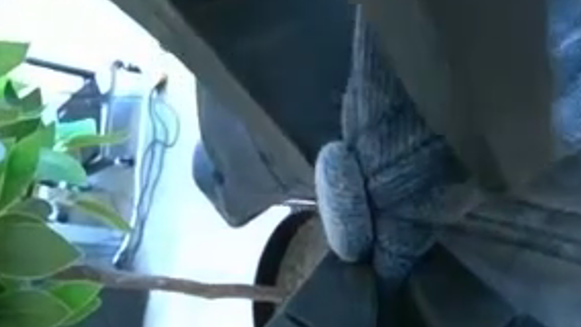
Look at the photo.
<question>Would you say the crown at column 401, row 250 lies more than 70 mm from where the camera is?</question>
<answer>Yes</answer>
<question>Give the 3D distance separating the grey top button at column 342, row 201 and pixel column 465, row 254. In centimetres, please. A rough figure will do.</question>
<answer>2 cm</answer>
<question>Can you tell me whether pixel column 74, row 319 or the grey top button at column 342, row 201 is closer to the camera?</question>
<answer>The grey top button at column 342, row 201</answer>
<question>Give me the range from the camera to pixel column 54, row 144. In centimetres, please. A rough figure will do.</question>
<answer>27 cm</answer>
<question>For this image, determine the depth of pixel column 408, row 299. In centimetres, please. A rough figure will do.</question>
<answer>9 cm</answer>
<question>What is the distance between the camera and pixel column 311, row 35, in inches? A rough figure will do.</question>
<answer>4 in</answer>
